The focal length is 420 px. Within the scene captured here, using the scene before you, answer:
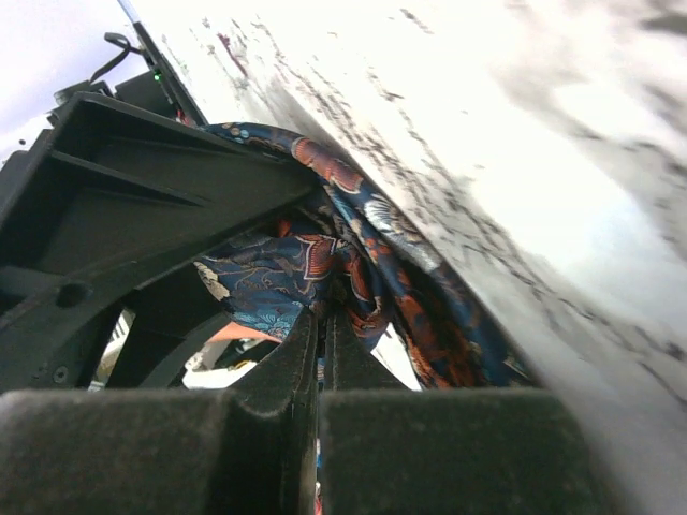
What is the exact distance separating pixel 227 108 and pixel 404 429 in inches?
10.92

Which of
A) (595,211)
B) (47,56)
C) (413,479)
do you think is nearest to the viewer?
(413,479)

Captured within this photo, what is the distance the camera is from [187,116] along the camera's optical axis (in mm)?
503

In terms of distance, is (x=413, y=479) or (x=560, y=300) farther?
(x=560, y=300)

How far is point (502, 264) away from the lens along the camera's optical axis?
0.268 feet

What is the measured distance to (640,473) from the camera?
3.07 inches

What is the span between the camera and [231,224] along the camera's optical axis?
0.425 ft

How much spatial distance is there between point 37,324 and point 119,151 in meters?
0.064

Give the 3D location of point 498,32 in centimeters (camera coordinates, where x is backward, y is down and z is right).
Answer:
(-5.3, -2.9, 1.9)

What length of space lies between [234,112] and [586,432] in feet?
0.791

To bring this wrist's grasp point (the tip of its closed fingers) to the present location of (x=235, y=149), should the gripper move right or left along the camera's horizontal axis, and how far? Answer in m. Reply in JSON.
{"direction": "left", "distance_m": 0.032}

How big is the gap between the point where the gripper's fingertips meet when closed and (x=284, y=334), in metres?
0.019

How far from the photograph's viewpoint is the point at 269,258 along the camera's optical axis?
5.43 inches

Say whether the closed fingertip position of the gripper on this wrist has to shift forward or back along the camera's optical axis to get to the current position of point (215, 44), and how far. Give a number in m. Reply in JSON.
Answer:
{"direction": "forward", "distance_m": 0.054}

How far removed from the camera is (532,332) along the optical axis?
0.280 feet

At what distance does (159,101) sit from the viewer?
51.4cm

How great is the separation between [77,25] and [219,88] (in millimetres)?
618

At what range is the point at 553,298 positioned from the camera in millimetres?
73

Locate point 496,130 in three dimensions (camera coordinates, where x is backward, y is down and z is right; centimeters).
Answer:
(-6.3, -2.0, 2.3)

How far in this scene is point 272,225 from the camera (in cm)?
14.8

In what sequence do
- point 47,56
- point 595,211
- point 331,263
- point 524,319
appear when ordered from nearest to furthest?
point 595,211
point 524,319
point 331,263
point 47,56

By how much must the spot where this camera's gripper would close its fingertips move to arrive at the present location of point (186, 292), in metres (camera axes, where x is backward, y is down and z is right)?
(-0.026, -0.006, -0.061)

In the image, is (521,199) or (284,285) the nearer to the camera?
(521,199)

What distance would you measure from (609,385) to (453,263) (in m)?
0.041

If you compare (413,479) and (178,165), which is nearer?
(413,479)

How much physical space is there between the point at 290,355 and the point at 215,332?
0.091m

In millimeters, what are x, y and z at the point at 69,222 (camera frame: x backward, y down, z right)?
(-131, -12, -87)
